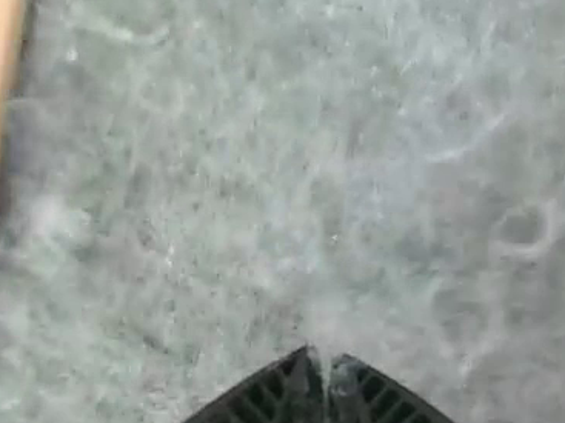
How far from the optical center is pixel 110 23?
201 mm

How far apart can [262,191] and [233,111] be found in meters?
0.024

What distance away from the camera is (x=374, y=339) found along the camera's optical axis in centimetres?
20.5

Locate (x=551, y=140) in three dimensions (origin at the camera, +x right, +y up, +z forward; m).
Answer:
(0.081, 0.022, 0.204)

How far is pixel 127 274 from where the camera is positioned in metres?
0.204

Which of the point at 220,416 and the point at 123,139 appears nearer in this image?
the point at 220,416

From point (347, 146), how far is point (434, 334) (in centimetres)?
6.2

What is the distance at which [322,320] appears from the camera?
0.671 feet

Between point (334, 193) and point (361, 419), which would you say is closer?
point (361, 419)

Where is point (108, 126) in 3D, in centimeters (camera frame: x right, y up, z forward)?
(-4.7, 2.3, 20.2)

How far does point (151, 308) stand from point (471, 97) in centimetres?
11.2

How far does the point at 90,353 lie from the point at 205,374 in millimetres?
32

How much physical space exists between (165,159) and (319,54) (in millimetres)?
53

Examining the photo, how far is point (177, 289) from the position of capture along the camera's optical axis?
0.204 meters

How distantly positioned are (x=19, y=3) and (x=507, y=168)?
0.142 meters

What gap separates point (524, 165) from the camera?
0.670ft

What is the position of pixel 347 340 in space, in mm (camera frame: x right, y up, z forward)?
(19, -39, 205)

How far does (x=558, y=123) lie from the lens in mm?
204

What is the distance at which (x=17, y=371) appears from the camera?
0.668ft

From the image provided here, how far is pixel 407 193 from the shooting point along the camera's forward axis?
204mm
